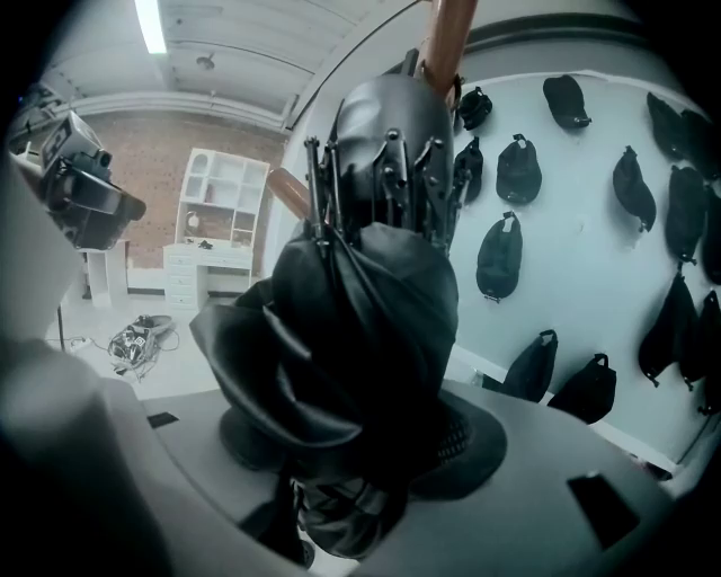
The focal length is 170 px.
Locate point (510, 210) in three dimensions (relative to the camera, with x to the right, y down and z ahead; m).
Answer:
(0.493, -0.259, 0.420)

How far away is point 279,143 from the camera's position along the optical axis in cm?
195.3

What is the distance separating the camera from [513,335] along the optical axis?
414 mm

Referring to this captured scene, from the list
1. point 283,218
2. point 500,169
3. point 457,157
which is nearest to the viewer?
point 500,169

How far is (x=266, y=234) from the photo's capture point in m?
2.067

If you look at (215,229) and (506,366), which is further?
(215,229)

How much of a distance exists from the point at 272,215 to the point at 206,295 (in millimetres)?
1450

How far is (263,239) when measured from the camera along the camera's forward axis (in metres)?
2.166

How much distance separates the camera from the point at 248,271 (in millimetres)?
1831

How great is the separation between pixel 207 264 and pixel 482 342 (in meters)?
2.368

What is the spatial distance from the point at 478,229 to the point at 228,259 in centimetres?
221.1

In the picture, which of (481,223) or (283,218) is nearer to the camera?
(481,223)

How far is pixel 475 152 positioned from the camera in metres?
0.449

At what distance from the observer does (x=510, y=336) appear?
16.46 inches

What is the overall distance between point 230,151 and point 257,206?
97.8 centimetres

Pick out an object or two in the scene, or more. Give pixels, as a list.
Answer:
- pole [452,34]
- umbrella [358,304]

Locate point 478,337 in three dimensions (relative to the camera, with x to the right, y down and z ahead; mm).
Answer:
(402, 167, 502)

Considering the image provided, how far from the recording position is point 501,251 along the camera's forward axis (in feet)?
1.350
